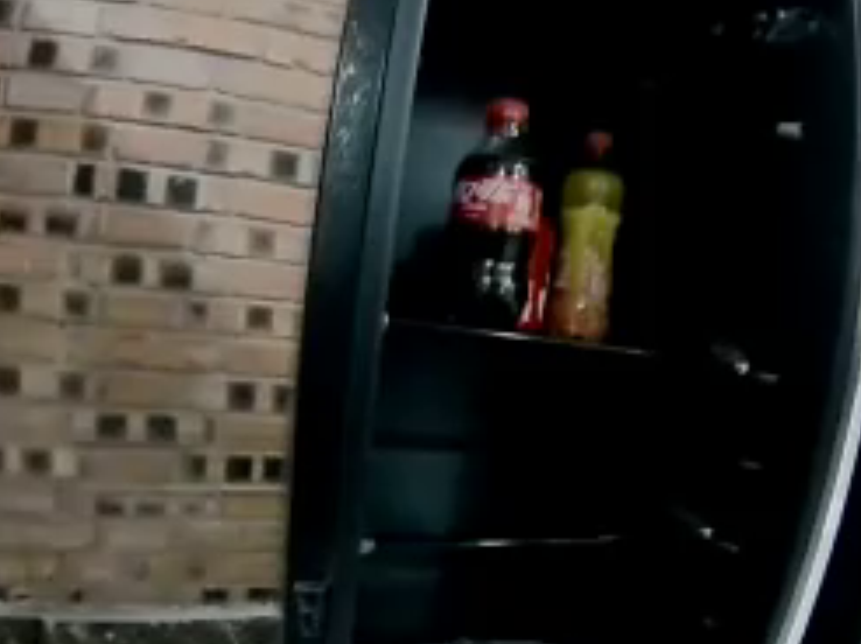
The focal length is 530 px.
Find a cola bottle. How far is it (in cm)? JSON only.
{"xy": [495, 257], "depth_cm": 34.5}
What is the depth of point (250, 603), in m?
0.871
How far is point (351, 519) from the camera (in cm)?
24.0
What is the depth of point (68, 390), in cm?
70.7
